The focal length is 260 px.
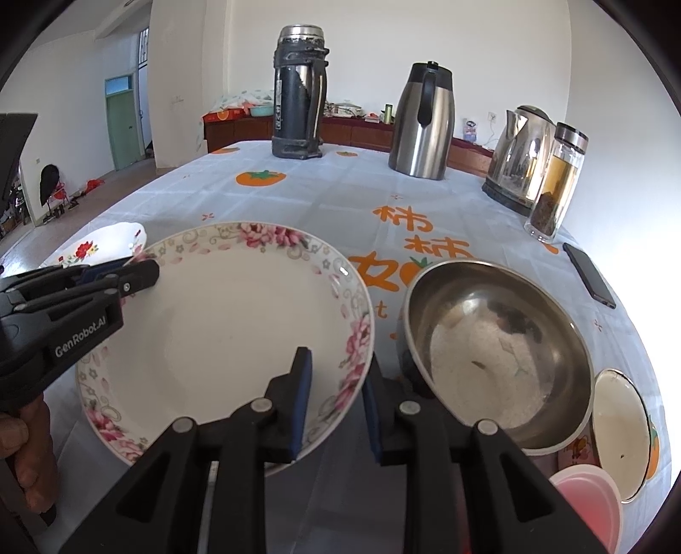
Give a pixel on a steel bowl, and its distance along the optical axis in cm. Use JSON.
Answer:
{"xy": [499, 341], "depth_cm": 13.4}

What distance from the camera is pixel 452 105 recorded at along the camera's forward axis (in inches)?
15.31

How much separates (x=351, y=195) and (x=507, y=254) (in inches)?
9.37

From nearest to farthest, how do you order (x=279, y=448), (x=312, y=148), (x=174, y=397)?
1. (x=279, y=448)
2. (x=174, y=397)
3. (x=312, y=148)

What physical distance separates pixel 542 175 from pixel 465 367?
1.735 ft

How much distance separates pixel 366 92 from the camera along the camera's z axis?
190.2cm

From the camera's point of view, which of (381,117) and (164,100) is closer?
(381,117)

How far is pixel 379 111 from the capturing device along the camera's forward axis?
198.5 cm

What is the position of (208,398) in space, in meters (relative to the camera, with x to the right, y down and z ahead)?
(-0.067, 0.057, 0.120)

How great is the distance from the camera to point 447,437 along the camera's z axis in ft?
0.210

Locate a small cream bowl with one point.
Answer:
[622,431]

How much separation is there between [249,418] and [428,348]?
9.9cm

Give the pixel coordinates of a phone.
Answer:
(590, 275)

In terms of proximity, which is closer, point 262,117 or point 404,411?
point 404,411

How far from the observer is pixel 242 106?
1990mm

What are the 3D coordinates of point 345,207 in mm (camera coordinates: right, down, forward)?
(16, -110, 331)

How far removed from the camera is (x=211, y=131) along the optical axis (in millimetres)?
2091

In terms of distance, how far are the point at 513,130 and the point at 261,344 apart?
0.594m

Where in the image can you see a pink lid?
(587, 498)

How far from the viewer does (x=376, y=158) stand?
0.577 m

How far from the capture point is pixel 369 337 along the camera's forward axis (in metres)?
0.114
